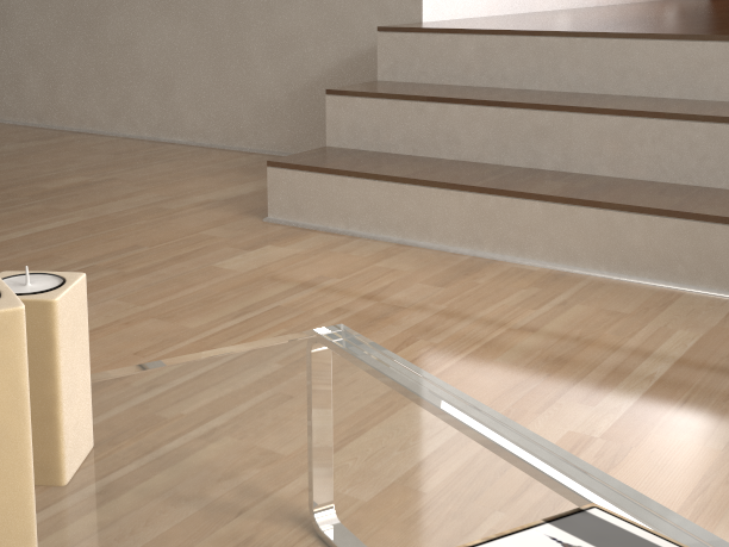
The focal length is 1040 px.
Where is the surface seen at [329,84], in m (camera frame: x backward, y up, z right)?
(-3.27, 0.60, -0.11)

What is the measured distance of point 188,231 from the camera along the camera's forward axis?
246 centimetres

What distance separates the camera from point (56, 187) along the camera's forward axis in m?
2.95

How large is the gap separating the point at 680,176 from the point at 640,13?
141cm

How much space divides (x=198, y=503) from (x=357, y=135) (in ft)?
6.54

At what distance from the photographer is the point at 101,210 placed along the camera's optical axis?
268cm

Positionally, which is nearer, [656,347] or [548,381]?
[548,381]

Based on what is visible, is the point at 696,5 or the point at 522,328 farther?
the point at 696,5

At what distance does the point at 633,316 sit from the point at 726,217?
27 cm

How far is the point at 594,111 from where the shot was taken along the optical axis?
2.30 m

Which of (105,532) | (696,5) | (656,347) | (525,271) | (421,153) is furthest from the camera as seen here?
(696,5)

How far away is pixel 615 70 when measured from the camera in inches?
98.5

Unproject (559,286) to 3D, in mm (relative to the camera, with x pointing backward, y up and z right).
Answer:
(-2050, -22, 373)

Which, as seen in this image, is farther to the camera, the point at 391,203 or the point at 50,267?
the point at 391,203

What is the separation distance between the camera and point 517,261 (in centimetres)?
220

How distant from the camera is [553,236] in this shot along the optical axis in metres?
2.15

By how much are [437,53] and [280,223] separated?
2.14 feet

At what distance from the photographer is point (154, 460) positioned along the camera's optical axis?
2.60ft

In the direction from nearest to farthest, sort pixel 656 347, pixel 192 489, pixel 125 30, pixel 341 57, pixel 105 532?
pixel 105 532 → pixel 192 489 → pixel 656 347 → pixel 341 57 → pixel 125 30

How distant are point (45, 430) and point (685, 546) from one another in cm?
42

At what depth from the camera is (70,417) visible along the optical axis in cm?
76

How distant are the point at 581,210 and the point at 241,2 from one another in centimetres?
172

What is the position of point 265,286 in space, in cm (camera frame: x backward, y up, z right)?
(-205, -2, -19)
